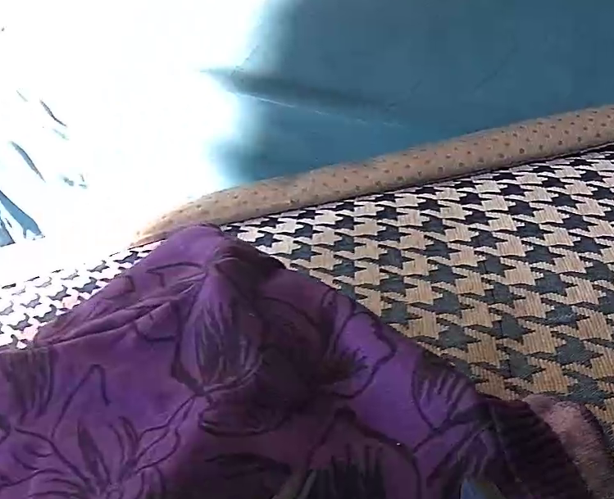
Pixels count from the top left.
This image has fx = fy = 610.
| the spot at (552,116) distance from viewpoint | 15 inches |
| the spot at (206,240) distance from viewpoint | 12 inches |
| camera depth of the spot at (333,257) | 13 inches |
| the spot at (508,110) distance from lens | 15 inches |
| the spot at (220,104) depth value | 16 inches |
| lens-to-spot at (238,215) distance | 16 inches |
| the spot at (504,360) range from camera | 10 inches |
